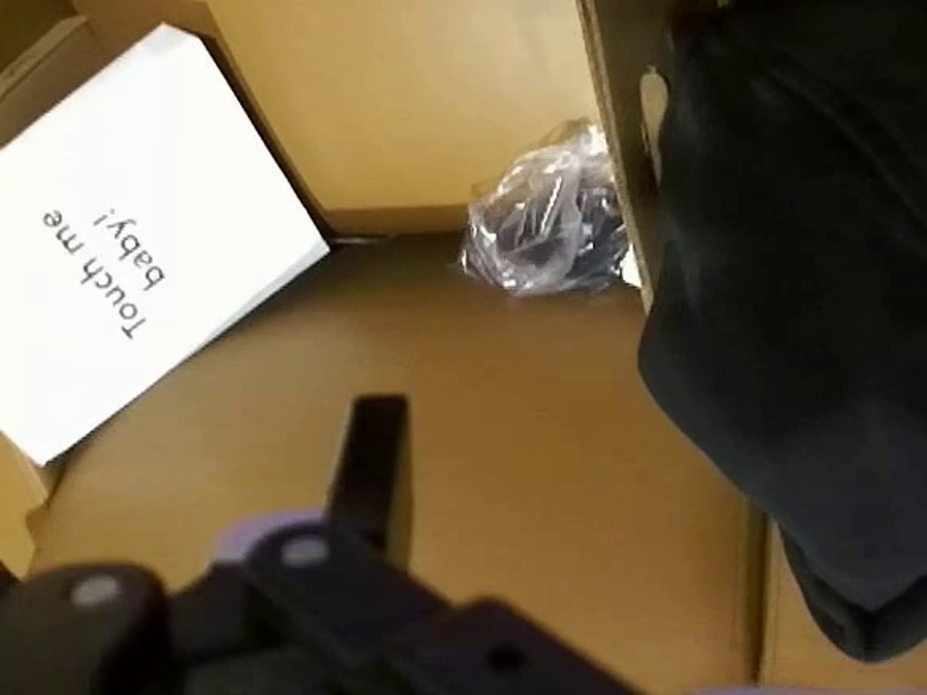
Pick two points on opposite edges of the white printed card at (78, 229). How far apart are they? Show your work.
Physical size ≈ 22.2 cm
Edge pixels: (12, 143), (179, 361)
Size in pixels = √((179 - 12)² + (361 - 143)²) = 275 px
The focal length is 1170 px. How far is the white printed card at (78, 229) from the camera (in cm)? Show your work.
Distance = focal length · physical size / size in pixels = 1170 · 22.2 / 275 = 94.5 cm
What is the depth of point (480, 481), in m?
0.85
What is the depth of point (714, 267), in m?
0.60
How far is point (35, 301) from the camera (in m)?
0.90
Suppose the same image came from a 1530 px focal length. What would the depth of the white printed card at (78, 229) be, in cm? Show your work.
Distance = focal length · physical size / size in pixels = 1530 · 22.2 / 275 = 123.5 cm
